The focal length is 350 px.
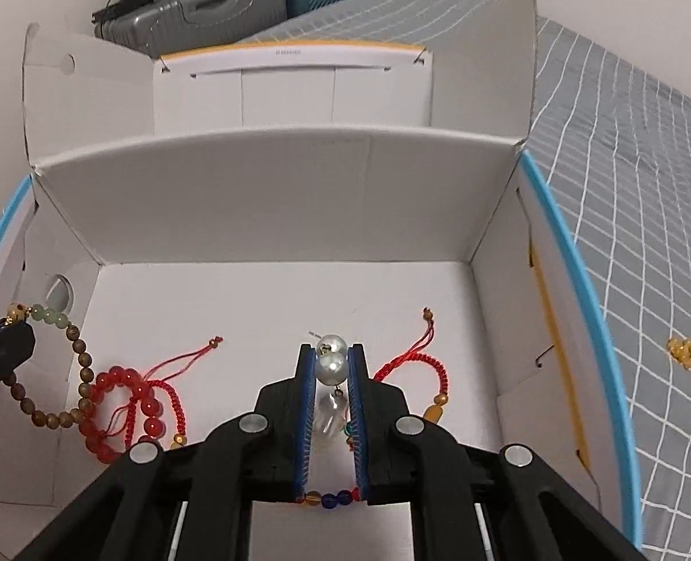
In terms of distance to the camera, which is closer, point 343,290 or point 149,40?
point 343,290

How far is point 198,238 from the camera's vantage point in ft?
0.798

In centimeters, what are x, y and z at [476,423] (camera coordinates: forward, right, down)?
(20.8, 8.7, 9.5)

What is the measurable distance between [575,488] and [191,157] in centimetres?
27.0

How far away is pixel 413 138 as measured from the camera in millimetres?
180

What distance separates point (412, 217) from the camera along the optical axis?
0.765 ft

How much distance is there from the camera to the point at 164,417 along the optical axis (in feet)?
0.660

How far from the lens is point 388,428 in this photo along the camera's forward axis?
7.8 centimetres

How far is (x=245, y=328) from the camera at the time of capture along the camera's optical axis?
241 millimetres

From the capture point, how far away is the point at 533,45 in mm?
156

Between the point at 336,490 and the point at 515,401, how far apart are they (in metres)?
0.121

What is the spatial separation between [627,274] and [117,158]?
0.456 metres

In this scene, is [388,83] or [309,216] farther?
[388,83]

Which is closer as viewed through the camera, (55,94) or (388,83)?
(55,94)

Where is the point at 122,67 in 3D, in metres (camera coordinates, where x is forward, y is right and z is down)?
(0.264, -0.233, -0.223)

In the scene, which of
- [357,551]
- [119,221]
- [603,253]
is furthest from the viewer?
[603,253]

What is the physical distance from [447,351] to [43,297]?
0.975ft

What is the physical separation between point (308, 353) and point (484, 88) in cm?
23.9

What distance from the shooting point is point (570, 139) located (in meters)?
0.437

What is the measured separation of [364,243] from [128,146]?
175 mm

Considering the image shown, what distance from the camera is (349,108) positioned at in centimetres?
37.3

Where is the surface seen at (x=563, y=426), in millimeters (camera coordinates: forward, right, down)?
(139, 107, 73)

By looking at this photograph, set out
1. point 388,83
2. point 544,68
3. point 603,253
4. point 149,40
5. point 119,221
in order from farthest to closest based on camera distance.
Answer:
1. point 544,68
2. point 149,40
3. point 388,83
4. point 603,253
5. point 119,221
